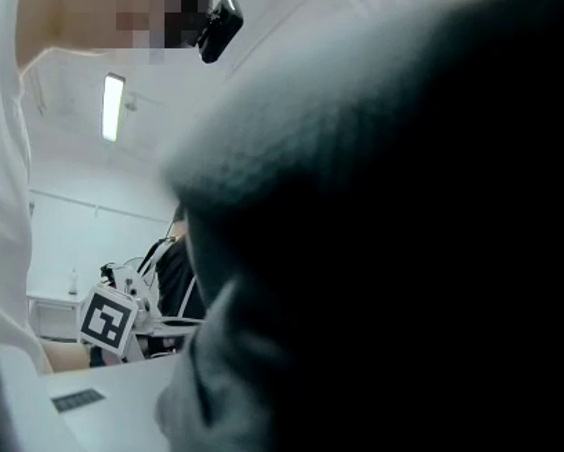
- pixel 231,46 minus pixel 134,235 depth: -1.49 m
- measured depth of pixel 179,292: 0.93 m
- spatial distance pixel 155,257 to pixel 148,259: 0.07 m
